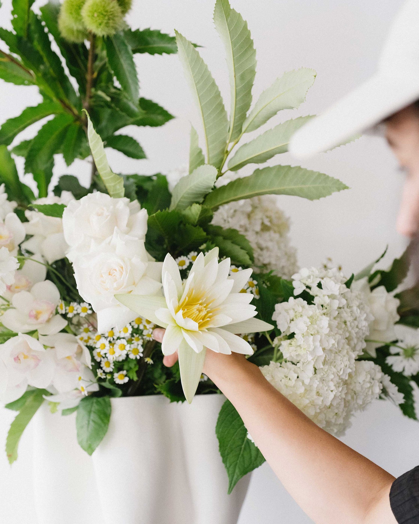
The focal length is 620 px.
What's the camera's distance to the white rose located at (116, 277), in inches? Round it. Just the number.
22
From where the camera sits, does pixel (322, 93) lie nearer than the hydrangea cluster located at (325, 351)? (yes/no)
No
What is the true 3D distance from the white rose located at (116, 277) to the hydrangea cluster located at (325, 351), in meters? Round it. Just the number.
0.23
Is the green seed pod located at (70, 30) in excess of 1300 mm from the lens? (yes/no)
No
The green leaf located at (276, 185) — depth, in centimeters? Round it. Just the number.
66
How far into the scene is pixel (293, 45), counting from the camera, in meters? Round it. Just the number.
0.96
